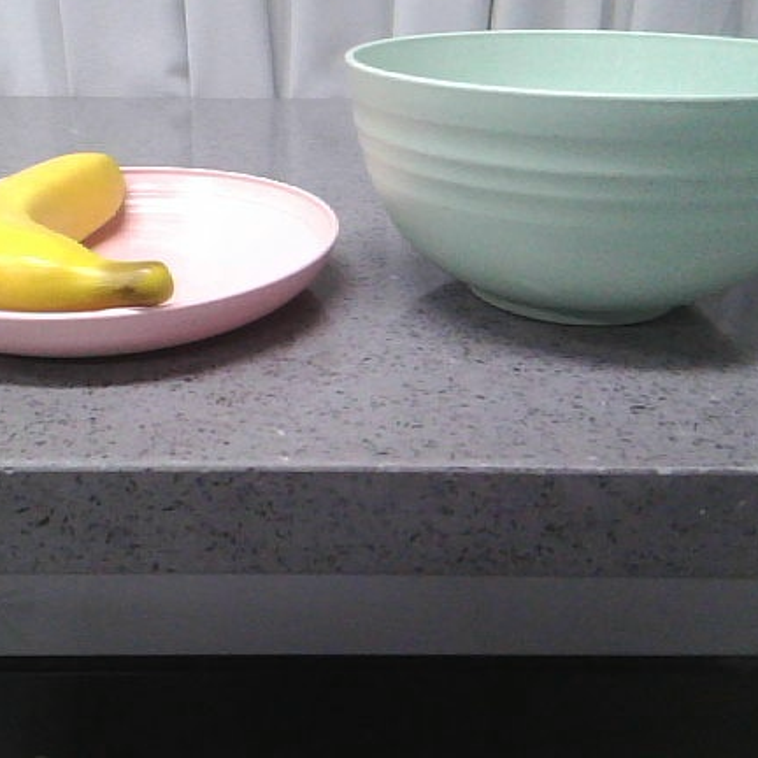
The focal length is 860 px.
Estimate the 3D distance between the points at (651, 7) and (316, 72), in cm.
31.5
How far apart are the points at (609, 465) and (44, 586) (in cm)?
18.8
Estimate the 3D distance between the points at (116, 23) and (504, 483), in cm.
69.2
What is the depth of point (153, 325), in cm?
28.6
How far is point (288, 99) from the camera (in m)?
0.849
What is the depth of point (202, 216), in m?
0.449
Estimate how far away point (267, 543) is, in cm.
26.1
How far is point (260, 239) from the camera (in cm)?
42.4
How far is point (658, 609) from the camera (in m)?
0.296
